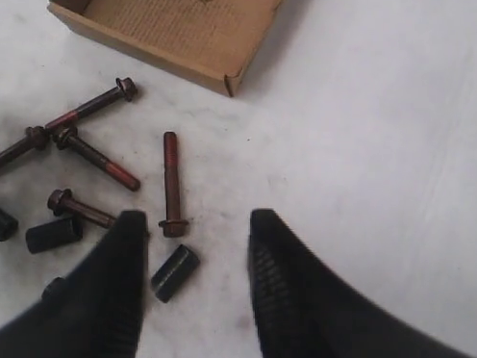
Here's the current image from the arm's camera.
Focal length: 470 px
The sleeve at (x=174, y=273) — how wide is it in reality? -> Something like 0.7 inches.
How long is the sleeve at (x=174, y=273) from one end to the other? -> 1.4 inches.
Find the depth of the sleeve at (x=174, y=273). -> It's roughly 12.0 inches from the lens.
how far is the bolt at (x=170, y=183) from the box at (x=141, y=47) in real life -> Approximately 3.8 inches.
